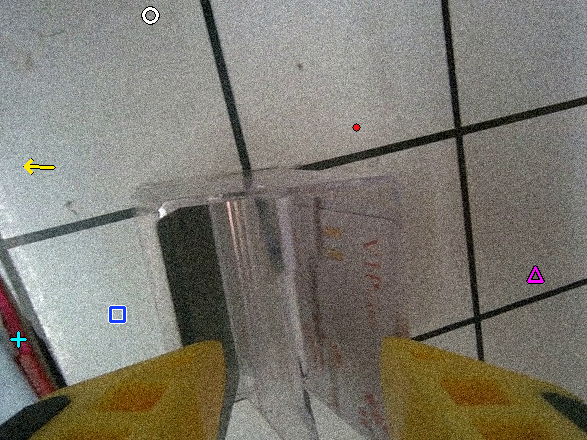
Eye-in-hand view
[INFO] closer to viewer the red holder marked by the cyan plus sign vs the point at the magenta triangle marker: the red holder marked by the cyan plus sign
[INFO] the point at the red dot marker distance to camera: 158 millimeters
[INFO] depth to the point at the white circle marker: 134 millimeters
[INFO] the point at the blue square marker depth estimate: 154 millimeters
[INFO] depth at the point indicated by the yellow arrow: 135 millimeters
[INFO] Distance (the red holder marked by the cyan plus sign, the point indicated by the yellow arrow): 70 millimeters
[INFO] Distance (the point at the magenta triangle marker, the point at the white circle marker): 222 millimeters
